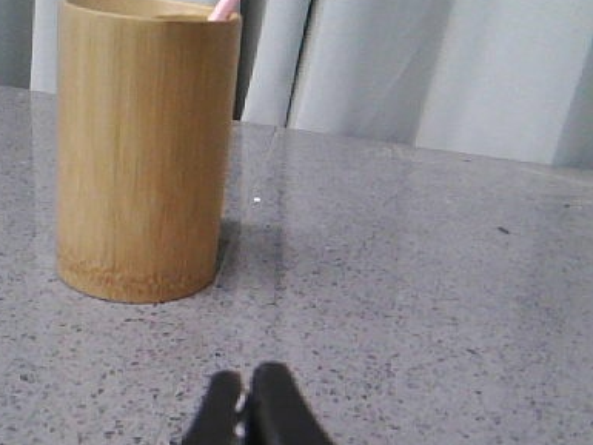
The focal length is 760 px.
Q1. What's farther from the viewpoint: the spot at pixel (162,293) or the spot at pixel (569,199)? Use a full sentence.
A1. When the spot at pixel (162,293) and the spot at pixel (569,199) are compared by camera distance, the farther is the spot at pixel (569,199).

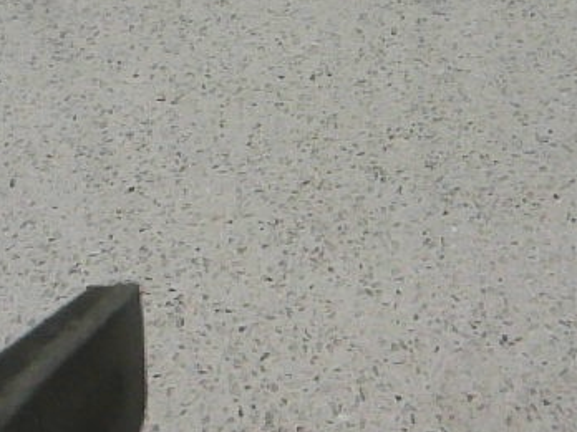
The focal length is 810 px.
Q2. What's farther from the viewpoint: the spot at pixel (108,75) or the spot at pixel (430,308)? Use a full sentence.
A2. When the spot at pixel (108,75) and the spot at pixel (430,308) are compared by camera distance, the farther is the spot at pixel (108,75).

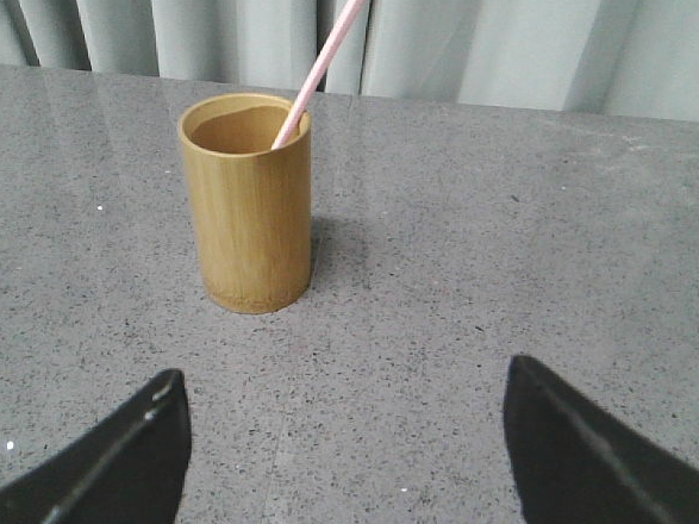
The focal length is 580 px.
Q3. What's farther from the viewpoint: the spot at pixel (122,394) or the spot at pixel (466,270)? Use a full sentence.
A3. When the spot at pixel (122,394) and the spot at pixel (466,270) are compared by camera distance, the farther is the spot at pixel (466,270).

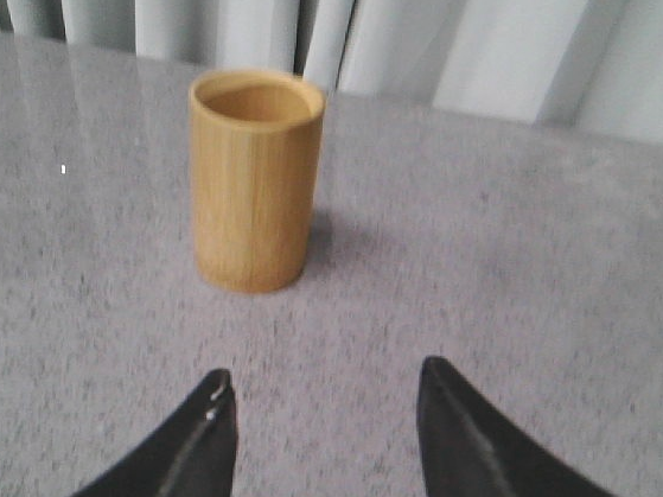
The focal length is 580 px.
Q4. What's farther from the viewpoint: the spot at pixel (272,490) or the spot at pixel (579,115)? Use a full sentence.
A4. When the spot at pixel (272,490) and the spot at pixel (579,115) are compared by camera distance, the farther is the spot at pixel (579,115).

